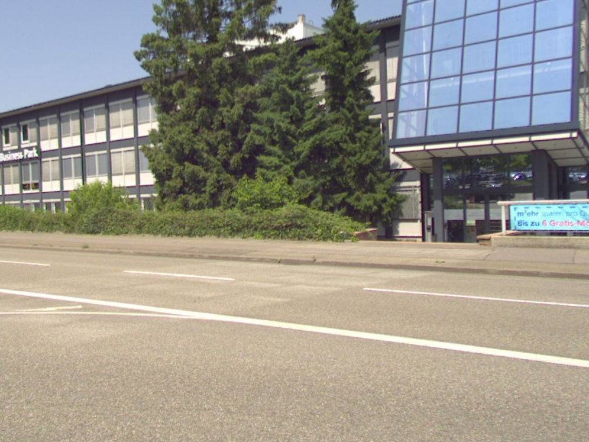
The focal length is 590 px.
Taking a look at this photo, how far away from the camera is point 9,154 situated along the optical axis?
2051 inches

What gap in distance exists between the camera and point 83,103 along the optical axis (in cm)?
4546

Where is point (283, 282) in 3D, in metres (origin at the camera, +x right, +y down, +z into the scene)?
(-0.25, 1.19, 11.94)

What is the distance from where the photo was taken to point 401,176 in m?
31.3

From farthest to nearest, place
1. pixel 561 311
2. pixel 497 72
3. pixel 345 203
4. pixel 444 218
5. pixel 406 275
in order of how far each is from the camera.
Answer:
pixel 345 203
pixel 444 218
pixel 497 72
pixel 406 275
pixel 561 311

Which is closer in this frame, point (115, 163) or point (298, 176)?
point (298, 176)

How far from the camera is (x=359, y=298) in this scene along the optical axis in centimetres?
969

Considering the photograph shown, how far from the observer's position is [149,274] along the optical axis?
13624 millimetres

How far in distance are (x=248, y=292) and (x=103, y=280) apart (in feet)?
12.2

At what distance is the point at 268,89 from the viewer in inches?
1197

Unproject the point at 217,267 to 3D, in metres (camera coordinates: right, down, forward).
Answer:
(-2.03, 1.19, 15.41)

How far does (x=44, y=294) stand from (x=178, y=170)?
18.5m

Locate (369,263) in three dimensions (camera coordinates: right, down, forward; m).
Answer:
(1.75, 0.99, 14.64)

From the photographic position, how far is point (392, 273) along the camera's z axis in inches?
545

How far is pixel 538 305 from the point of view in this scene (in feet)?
29.5

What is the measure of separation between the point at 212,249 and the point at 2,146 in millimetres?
42881

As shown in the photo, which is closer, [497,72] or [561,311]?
[561,311]

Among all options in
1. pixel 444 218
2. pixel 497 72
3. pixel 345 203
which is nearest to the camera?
pixel 497 72

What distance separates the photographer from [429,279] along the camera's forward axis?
12.5 meters

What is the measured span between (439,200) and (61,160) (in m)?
34.8

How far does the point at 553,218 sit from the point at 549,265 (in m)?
2.62

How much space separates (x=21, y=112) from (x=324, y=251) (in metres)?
43.0

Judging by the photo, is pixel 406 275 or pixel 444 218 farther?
pixel 444 218
